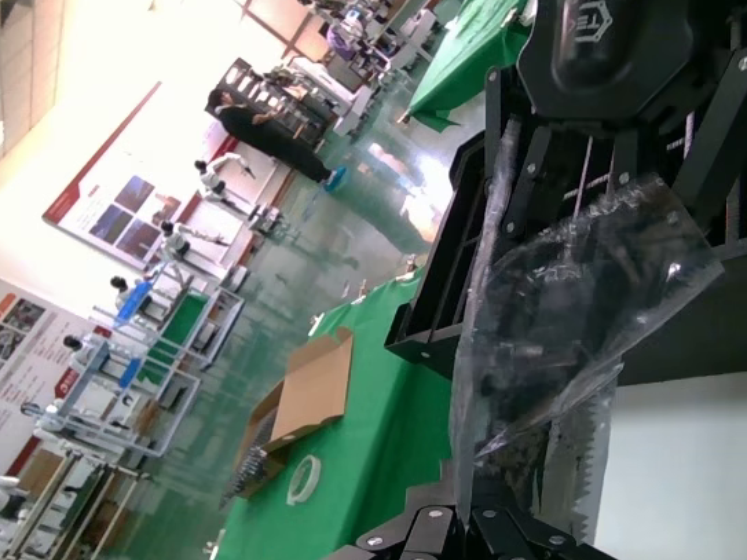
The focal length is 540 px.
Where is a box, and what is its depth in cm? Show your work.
Position in the image: (308, 399)
Opposite edges: (240, 495), (352, 333)
Size in the image = √((352 - 240)² + (495 - 333)²) = 197 px
Real size ≈ 43.9 cm
Distance = focal length × real size / size in the image = 540 × 43.9 / 197 = 120.3 cm
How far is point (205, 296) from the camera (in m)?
6.503
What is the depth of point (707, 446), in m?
0.447
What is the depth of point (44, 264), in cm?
661.9
